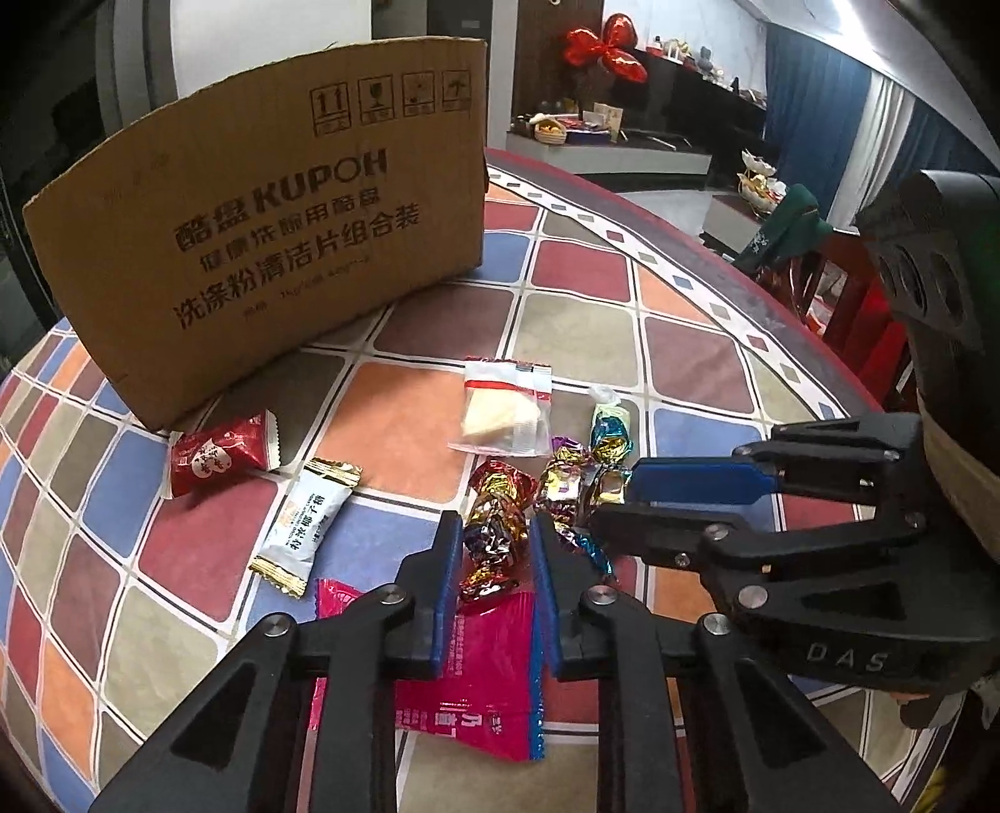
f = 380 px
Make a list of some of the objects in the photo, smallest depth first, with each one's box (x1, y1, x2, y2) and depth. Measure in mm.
red snack packet: [310, 580, 544, 761], 91 mm
white candy wrapper: [248, 458, 361, 598], 121 mm
gold wrapped candy: [459, 460, 538, 602], 123 mm
red snack packet: [162, 412, 279, 499], 131 mm
gold wrapped candy: [534, 437, 589, 544], 134 mm
clear plastic packet: [449, 359, 552, 457], 164 mm

